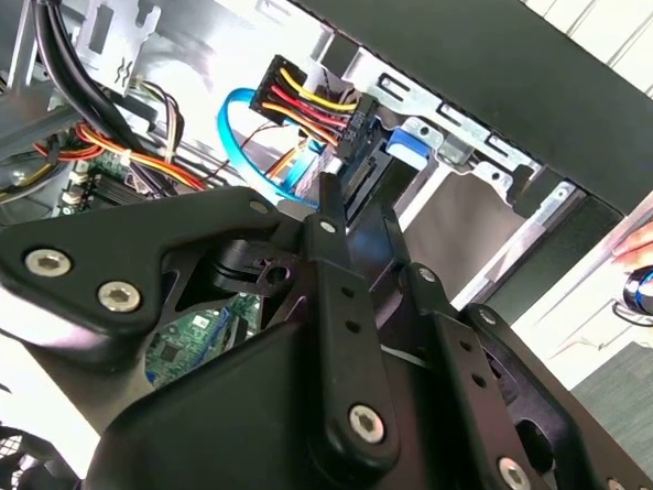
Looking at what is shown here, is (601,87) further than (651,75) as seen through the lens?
No

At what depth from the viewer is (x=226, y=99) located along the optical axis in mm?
190

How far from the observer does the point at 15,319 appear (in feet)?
0.209

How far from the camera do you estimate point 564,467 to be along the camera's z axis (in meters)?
0.088

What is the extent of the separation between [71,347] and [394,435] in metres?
0.050

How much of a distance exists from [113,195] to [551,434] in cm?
32.8

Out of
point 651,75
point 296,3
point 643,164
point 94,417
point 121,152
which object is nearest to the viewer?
point 94,417

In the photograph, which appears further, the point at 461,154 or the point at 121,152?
the point at 121,152

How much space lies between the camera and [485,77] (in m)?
0.144

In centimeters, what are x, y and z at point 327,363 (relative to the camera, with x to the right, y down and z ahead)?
(0.0, 2.0, 7.2)

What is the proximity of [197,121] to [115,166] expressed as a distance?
0.072 m

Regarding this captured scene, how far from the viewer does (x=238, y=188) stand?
0.372 feet

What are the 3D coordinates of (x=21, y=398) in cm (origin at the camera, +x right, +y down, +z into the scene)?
(-5.0, 2.5, 7.0)

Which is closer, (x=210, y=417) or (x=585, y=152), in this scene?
(x=210, y=417)

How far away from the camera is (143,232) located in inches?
3.25

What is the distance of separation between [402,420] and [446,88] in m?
0.111

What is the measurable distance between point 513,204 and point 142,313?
0.499ft

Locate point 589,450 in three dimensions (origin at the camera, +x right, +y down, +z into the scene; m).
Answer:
(0.051, 0.040, 0.085)

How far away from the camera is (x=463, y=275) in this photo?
21.5cm

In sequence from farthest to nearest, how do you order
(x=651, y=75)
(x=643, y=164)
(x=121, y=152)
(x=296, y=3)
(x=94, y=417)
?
(x=651, y=75) → (x=121, y=152) → (x=643, y=164) → (x=296, y=3) → (x=94, y=417)

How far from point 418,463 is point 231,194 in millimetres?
74

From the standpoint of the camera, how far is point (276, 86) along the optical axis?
168mm

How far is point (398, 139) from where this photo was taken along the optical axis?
170mm
